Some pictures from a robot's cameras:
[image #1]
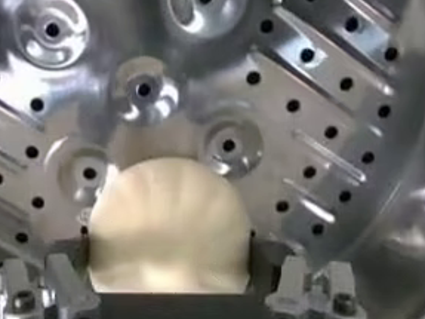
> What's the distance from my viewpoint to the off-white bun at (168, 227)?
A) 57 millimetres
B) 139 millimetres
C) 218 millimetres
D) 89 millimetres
C
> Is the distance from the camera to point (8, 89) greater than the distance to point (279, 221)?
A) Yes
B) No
B
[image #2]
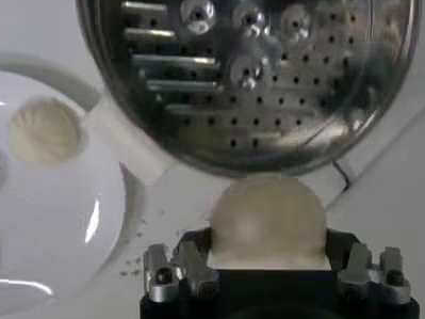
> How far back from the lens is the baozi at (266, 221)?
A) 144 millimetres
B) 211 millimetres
B
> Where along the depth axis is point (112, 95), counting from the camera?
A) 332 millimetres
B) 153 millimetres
A
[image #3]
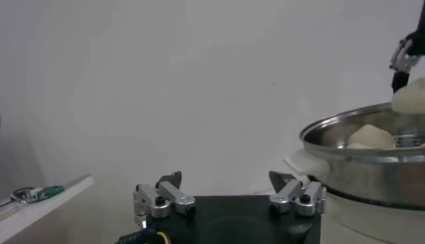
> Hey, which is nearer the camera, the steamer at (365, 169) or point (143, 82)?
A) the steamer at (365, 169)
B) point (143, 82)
A
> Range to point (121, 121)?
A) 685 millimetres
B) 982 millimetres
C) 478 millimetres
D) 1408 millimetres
A
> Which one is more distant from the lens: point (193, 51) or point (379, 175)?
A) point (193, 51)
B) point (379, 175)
A
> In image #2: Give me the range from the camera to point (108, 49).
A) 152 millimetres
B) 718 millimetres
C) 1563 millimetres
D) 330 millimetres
D
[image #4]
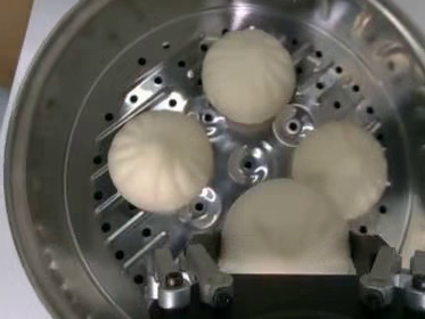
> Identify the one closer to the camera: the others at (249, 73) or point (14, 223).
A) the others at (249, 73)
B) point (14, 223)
B
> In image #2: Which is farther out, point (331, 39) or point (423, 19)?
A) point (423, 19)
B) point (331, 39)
A
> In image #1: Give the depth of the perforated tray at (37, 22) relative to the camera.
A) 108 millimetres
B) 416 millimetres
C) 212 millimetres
C
